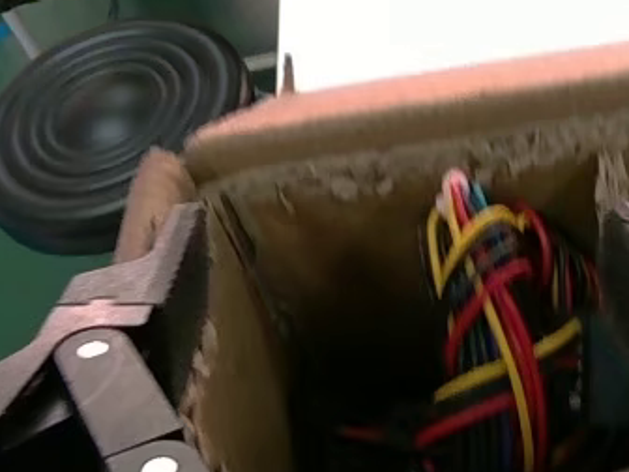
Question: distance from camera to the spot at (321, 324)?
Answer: approx. 9.1 inches

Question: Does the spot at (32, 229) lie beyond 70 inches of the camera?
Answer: nope

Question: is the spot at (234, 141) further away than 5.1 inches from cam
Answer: yep

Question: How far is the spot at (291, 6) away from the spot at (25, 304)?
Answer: approx. 46.1 inches

